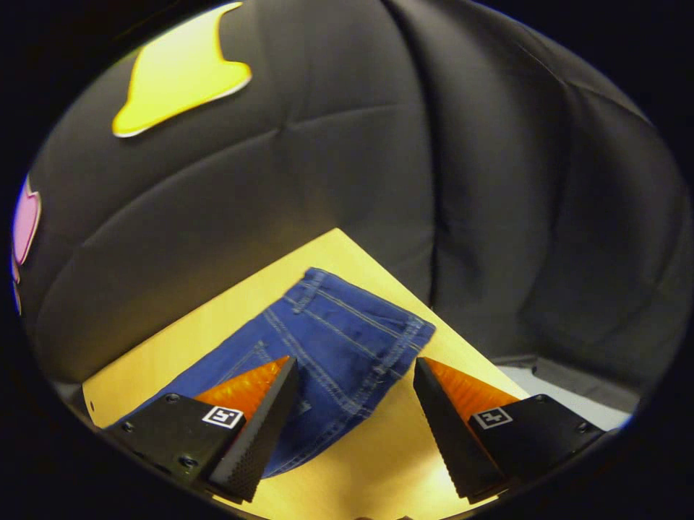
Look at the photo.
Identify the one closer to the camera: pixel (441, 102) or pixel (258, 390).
Pixel (258, 390)

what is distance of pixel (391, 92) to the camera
About 0.264 m

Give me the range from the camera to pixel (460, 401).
About 0.077 m

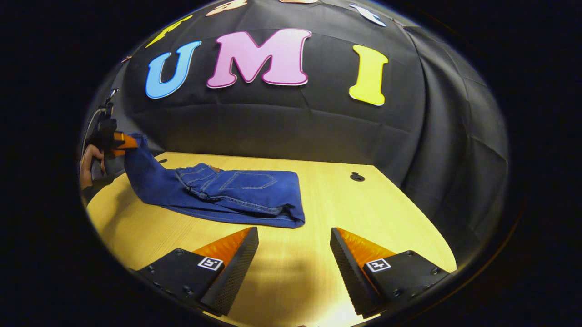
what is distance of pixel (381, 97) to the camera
About 0.410 m

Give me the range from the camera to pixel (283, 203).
About 0.276 m

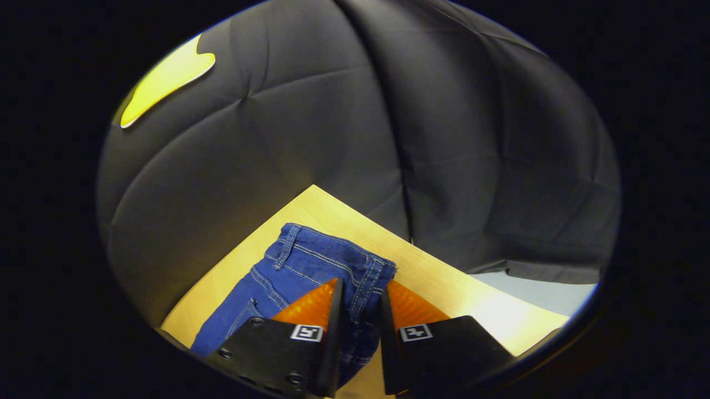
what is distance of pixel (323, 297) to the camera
About 0.097 m

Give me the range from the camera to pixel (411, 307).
About 0.077 m

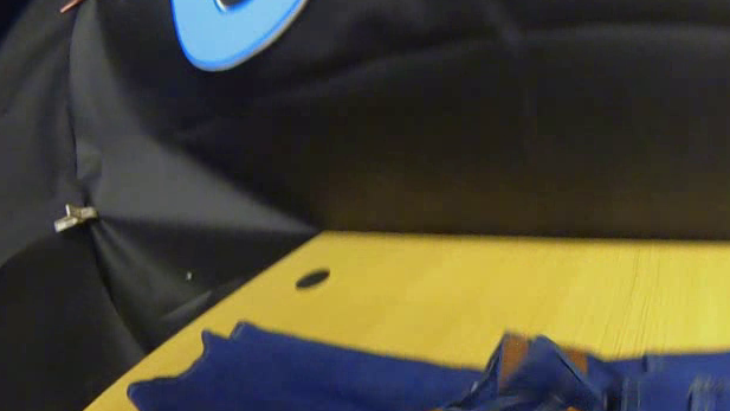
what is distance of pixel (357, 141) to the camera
About 0.459 m

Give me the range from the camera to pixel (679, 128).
About 0.226 m

